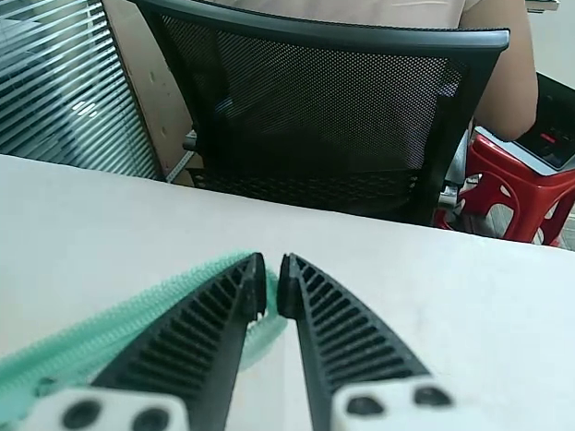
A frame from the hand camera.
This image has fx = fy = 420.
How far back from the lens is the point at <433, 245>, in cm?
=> Looks like 39cm.
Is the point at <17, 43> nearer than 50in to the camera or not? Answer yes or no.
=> Yes.
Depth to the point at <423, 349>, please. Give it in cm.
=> Maybe 32cm.
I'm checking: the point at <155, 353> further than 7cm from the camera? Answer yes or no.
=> Yes.
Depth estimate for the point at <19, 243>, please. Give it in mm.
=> It's roughly 398mm from the lens.
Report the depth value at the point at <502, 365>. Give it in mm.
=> Maybe 310mm.
